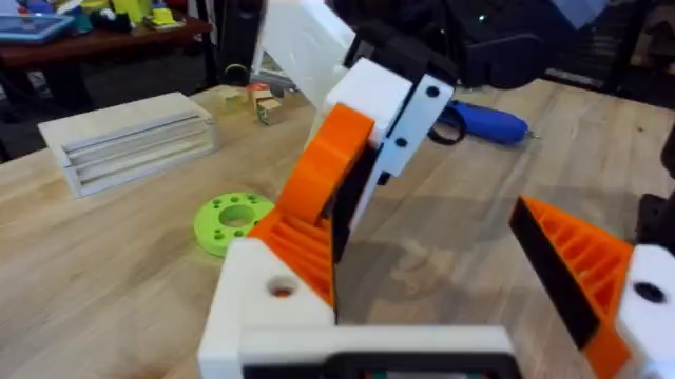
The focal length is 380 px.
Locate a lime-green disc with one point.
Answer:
(232, 219)

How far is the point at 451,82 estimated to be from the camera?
0.711ft

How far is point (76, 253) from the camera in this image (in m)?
0.381

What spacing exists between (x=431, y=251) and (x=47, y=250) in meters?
0.390

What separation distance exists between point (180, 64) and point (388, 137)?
346.2 cm

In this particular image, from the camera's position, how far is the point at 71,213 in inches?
16.85

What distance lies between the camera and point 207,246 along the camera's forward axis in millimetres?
382

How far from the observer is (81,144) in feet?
1.489

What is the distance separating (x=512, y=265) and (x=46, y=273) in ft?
1.490

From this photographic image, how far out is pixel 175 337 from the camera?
314 mm

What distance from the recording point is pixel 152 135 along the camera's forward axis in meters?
0.500

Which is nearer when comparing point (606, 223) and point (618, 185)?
point (606, 223)

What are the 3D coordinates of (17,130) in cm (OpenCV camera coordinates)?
(-190.0, -38.0, 229.8)

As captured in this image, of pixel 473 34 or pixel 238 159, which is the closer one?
pixel 473 34

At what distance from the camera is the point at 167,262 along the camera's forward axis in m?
0.376

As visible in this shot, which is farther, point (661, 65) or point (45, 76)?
point (661, 65)

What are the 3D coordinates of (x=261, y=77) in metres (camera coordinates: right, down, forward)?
(-0.135, -0.213, 0.703)

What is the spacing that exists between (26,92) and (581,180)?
297.3 cm
